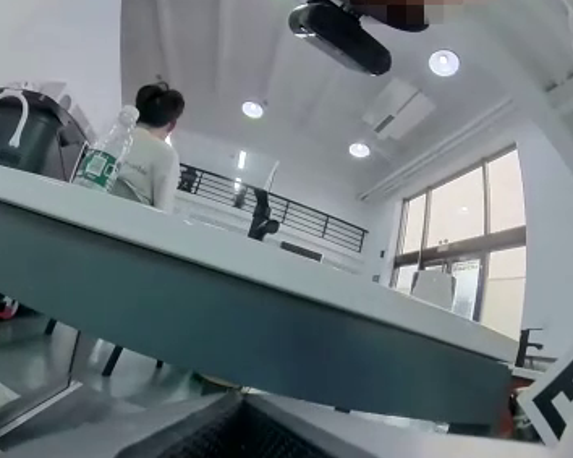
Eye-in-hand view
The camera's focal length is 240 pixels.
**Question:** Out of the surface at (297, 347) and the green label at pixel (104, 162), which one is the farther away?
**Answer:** the green label at pixel (104, 162)

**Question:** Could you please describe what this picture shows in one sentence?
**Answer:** A tilted, low view of a bright indoor room shows a white-topped table with a plastic bottle on it, a dark-haired person beyond it, and ceiling lights, a black railing and large windows in the background.

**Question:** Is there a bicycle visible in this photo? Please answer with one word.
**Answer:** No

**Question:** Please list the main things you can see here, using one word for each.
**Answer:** Table, bottle, person, lights, railing, windows, ceiling

